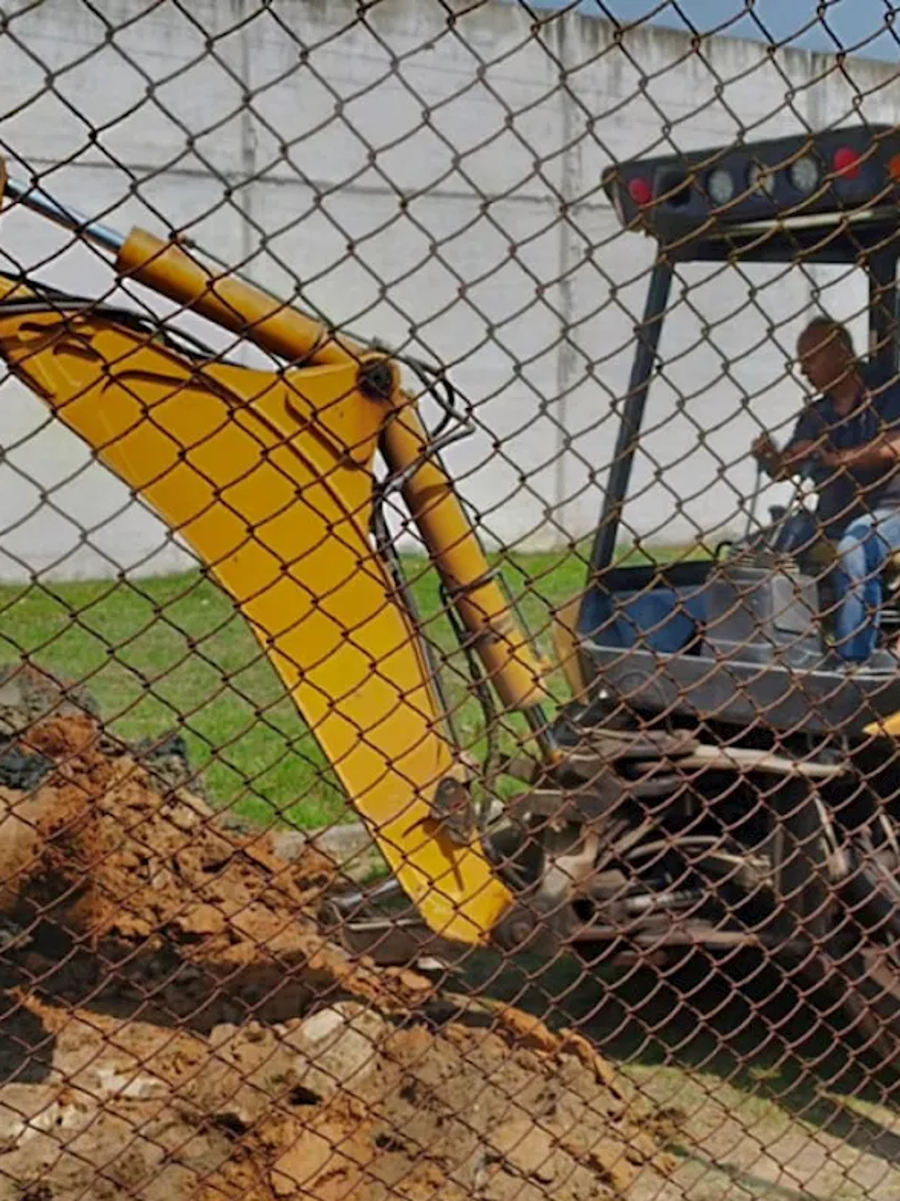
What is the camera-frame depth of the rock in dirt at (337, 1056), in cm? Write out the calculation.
Edge pixels: (288, 1038), (382, 1038)
Physical span across the line of sight ≈ 21.2 cm
Apparent span = 382 − 288 = 94 px
Focal length ≈ 1610 px
Depth = focal length × physical span ÷ apparent span = 1610 × 21.2 ÷ 94 = 363.1 cm
